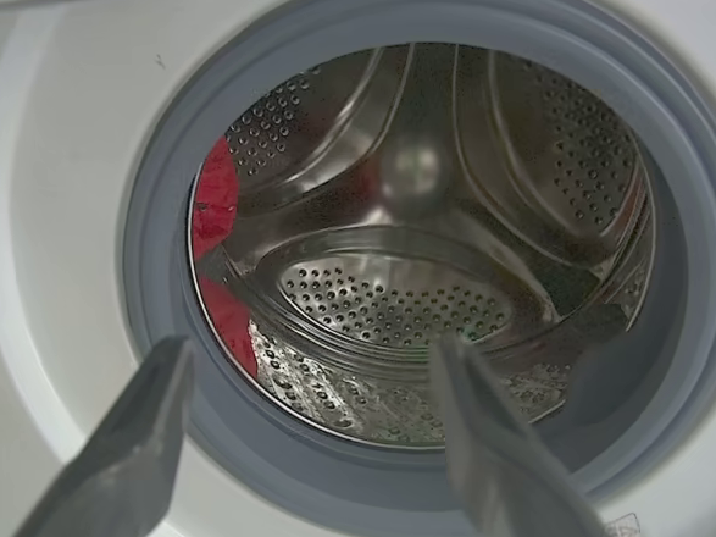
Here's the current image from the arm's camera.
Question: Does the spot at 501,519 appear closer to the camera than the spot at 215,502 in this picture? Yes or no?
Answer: yes

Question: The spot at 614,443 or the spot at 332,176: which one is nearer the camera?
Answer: the spot at 614,443

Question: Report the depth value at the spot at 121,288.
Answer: approx. 359mm

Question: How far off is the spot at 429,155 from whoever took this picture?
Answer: approx. 691mm

